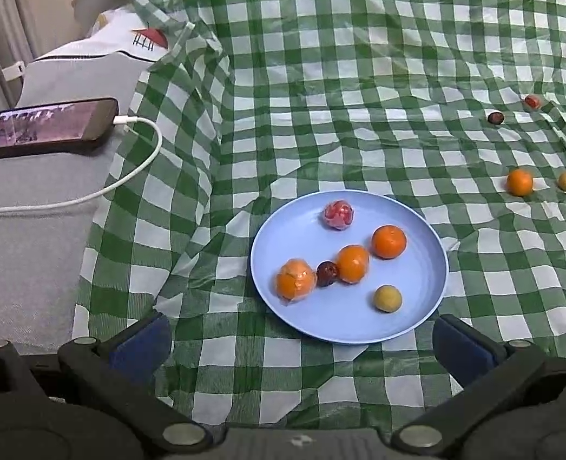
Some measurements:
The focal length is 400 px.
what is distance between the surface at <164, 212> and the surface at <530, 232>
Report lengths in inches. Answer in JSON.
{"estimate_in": 16.7}
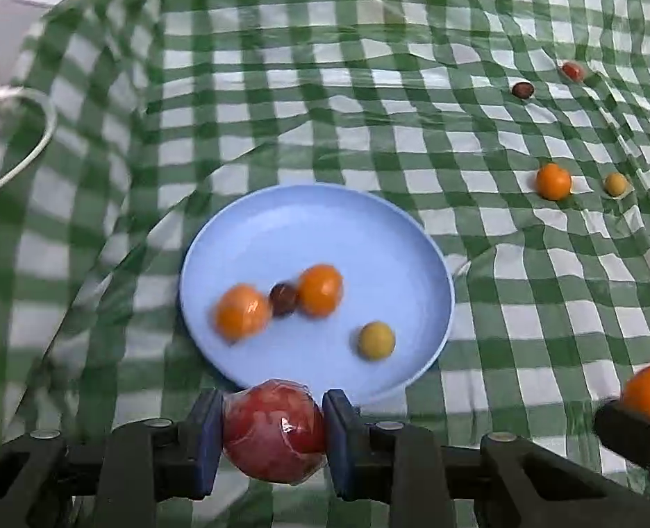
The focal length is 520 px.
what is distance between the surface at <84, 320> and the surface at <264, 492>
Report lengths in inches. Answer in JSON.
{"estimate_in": 7.1}
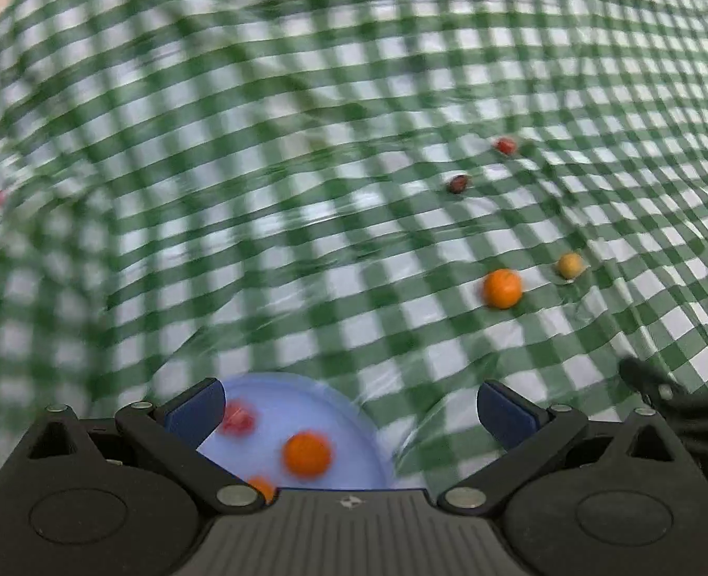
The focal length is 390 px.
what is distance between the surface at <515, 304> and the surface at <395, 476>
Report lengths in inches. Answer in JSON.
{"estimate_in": 7.8}
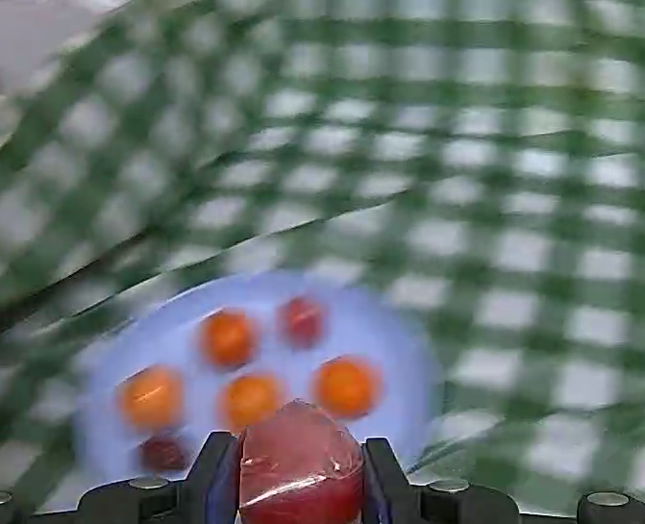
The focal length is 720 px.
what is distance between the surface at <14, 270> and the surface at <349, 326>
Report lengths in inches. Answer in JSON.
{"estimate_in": 8.6}
